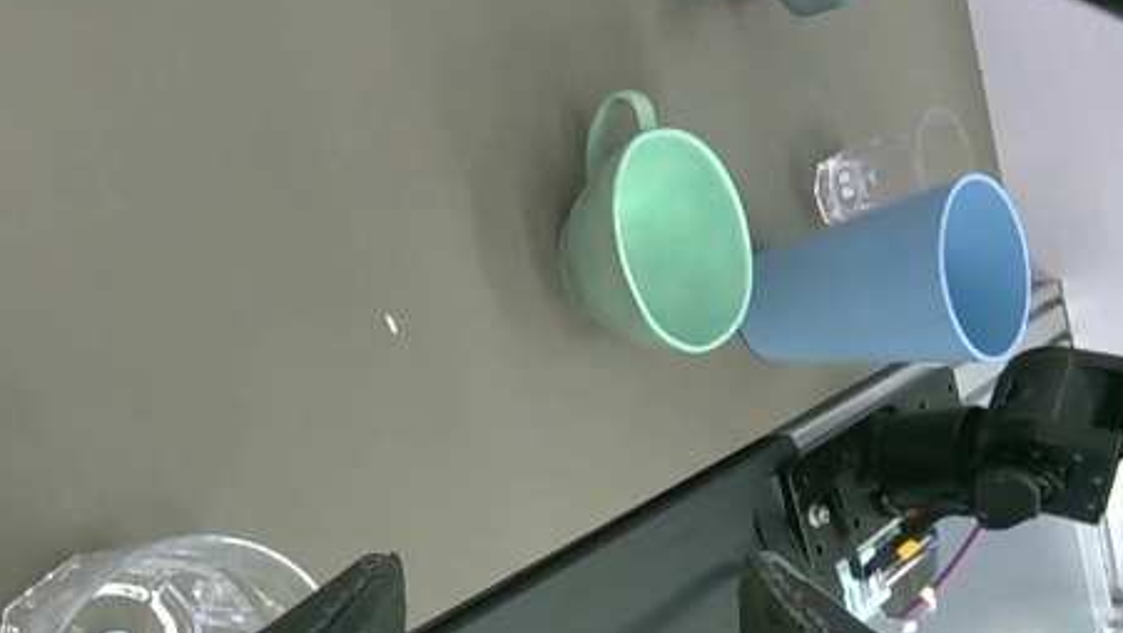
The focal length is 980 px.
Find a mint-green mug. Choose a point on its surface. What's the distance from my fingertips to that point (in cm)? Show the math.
Where the fingertips would meet: at (569, 575), depth ≈ 14.9 cm
Mint-green mug: at (658, 267), depth ≈ 46.3 cm
Ahead = object depth − fingertip depth = 46.3 − 14.9 = 31.4 cm
Right of the fingertips ≈ 4.4 cm
Down from the fingertips ≈ -10.6 cm
Straight-line distance = √(ahead² + right² + down²) = √(31.4² + 4.4² + (-10.6)²) = 33.4 cm
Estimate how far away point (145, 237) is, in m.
0.33
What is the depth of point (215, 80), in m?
0.35
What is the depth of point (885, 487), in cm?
57.9
